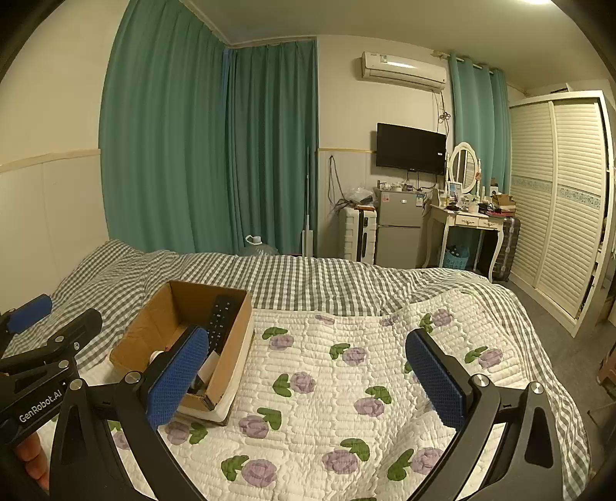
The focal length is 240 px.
Between point 209,163 and point 350,398, the object deeper in the scene is point 209,163.
Weighing point 372,271 against point 286,362 for camera distance, the nearer is point 286,362.
The distance from the camera to point 213,180 comes out to 198cm.
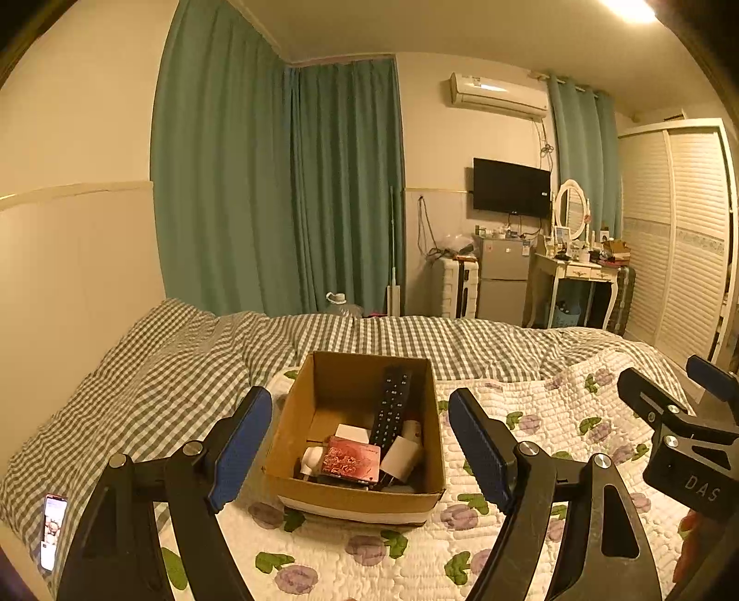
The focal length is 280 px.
The distance from the camera to point 286,205 comes out to 212cm.
